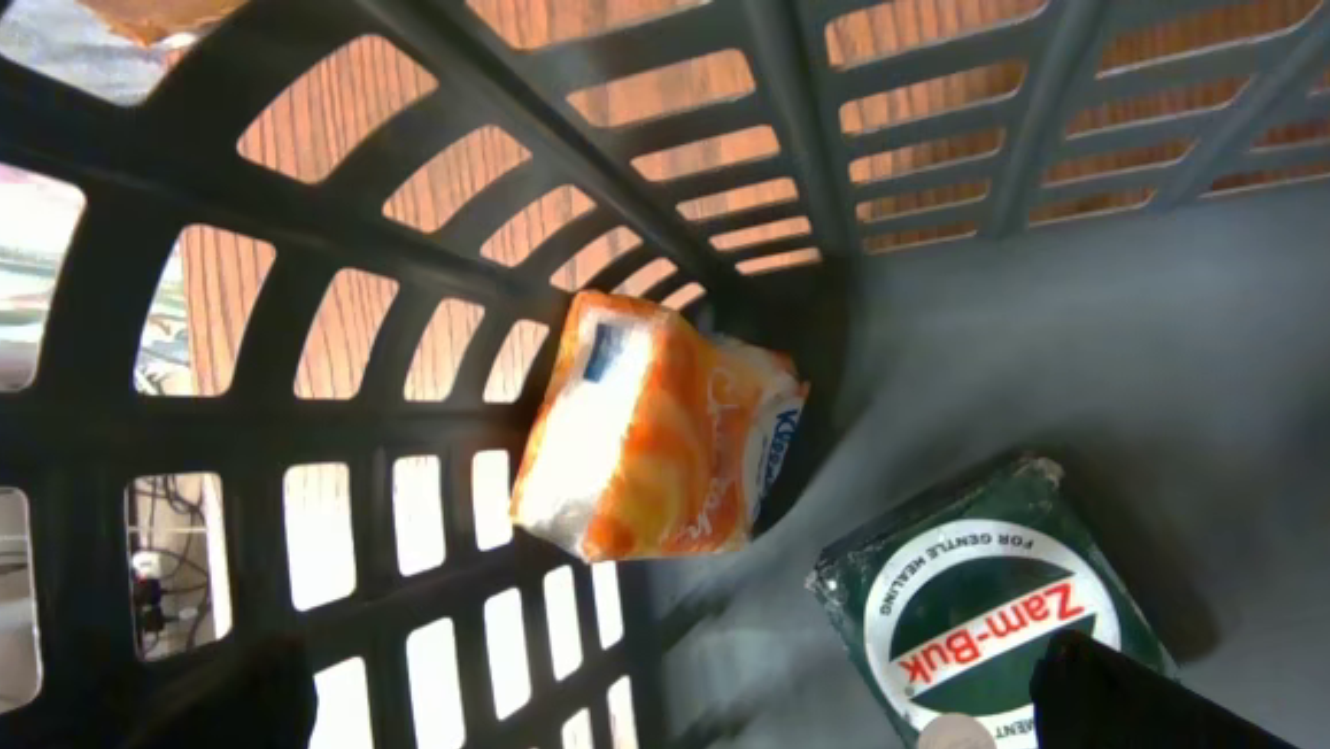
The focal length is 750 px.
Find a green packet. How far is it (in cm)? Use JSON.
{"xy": [975, 573], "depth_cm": 17.3}
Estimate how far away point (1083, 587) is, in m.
0.17
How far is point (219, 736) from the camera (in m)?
0.08
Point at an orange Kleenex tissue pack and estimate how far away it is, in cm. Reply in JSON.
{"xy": [669, 414], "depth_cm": 14.9}
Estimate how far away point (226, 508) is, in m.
0.10
